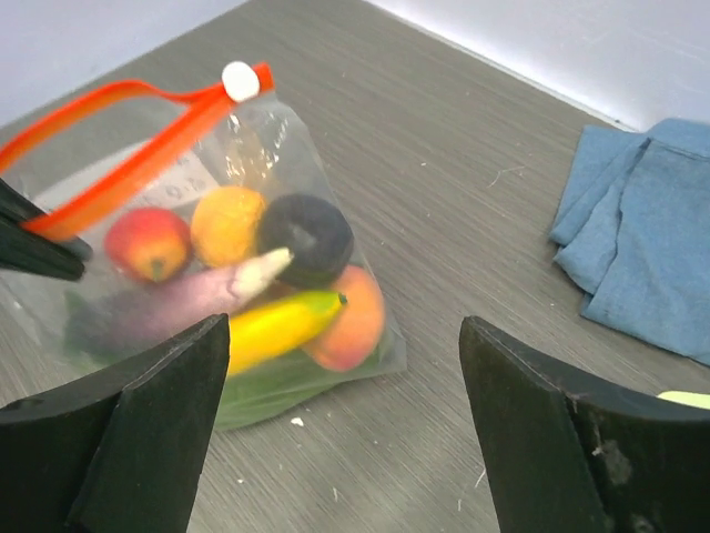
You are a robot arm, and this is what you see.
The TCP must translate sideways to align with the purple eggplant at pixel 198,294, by 7.9cm to the left.
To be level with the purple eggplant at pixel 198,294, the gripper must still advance 5.8cm.
